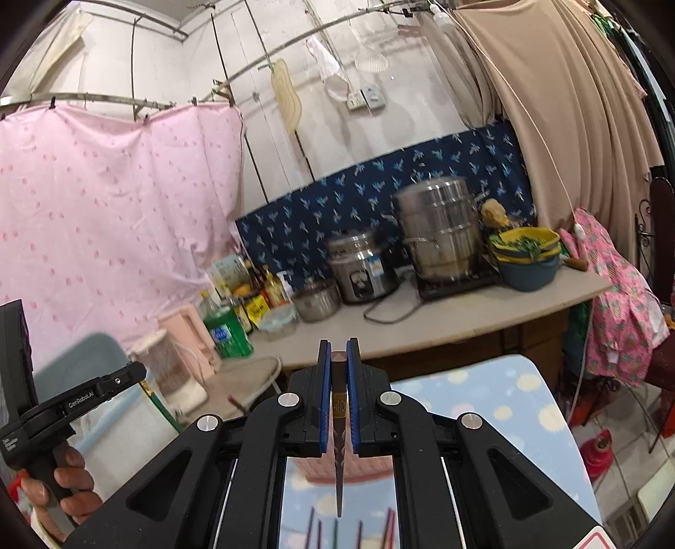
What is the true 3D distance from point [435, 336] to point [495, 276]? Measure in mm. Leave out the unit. 325
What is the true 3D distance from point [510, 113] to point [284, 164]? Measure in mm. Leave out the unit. 1107
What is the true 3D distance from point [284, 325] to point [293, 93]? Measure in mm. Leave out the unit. 926
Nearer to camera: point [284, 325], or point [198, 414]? point [198, 414]
